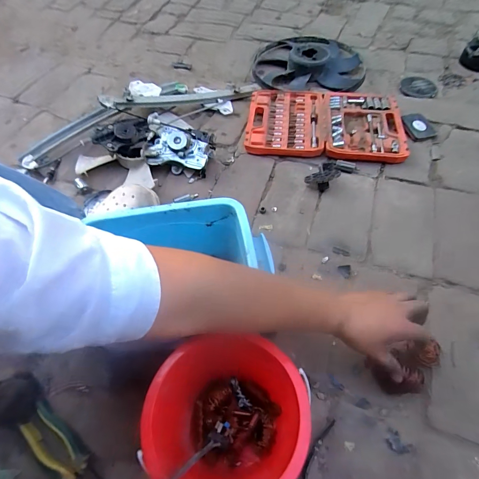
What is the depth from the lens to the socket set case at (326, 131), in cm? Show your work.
Opposite edges: (247, 121), (405, 131)
Actual span across the line of sight ≈ 41.3 cm
Span in the image = sqrt((405 - 247)^2 + (131 - 121)^2) = 158 px
Focal length ≈ 310 px
Distance = focal length * actual span / span in the image = 310 * 41.3 / 158 = 81.0 cm
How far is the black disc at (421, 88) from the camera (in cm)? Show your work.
Opposite edges: (399, 85), (438, 89)
Actual span across the line of sight ≈ 11.4 cm
Span in the image = sqrt((438 - 399)^2 + (89 - 85)^2) = 39 px
Distance = focal length * actual span / span in the image = 310 * 11.4 / 39 = 90.6 cm
